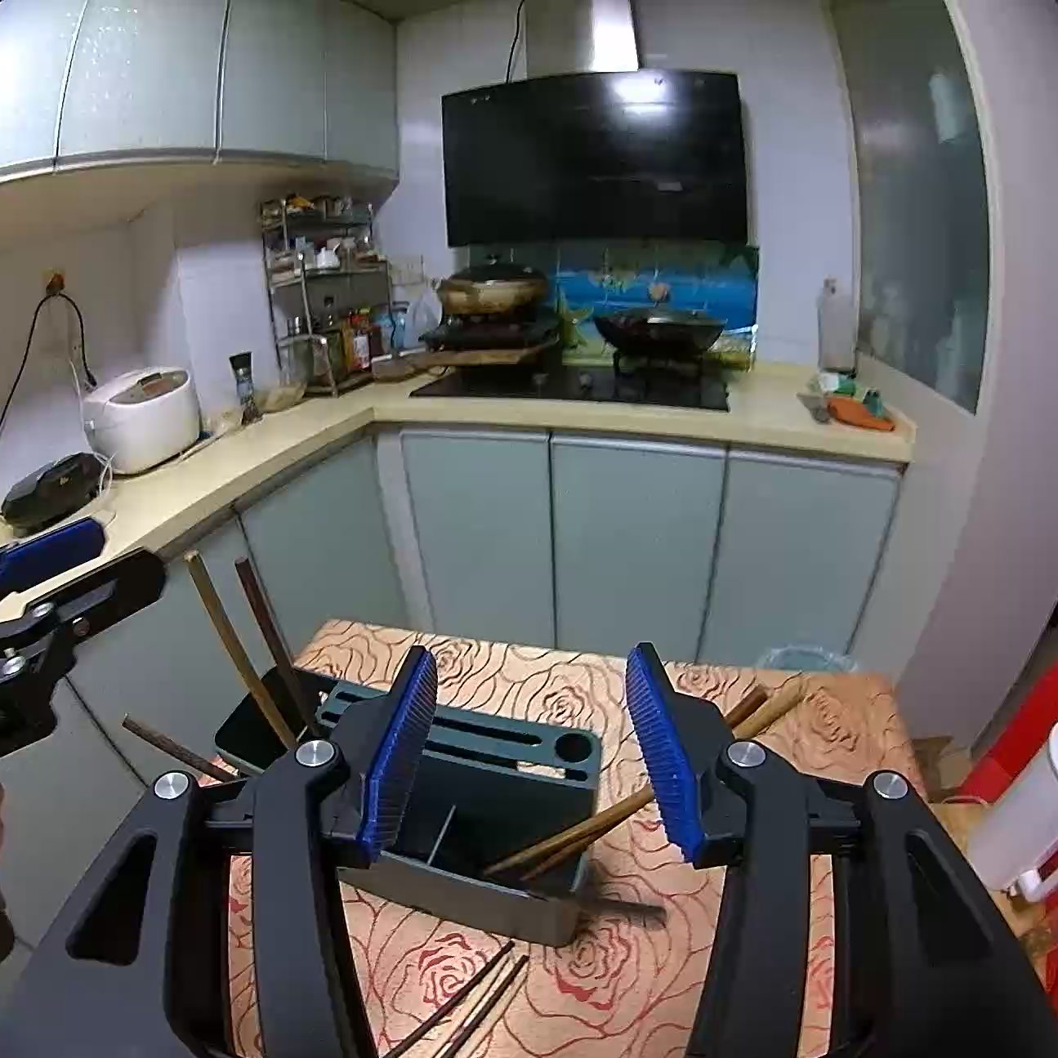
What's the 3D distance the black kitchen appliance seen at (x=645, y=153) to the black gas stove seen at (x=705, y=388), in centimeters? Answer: Approximately 67.3cm.
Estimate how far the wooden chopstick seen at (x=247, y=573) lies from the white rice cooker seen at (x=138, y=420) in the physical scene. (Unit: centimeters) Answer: They're about 94.2cm apart.
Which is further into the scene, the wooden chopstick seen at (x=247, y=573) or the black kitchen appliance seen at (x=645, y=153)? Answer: The black kitchen appliance is farther.
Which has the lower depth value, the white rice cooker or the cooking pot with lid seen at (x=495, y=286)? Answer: Closer: the white rice cooker
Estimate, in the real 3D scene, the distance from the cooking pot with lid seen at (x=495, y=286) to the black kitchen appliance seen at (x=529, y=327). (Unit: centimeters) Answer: About 13.1cm apart.
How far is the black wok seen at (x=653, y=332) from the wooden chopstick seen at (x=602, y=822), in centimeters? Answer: 99.8cm or so.
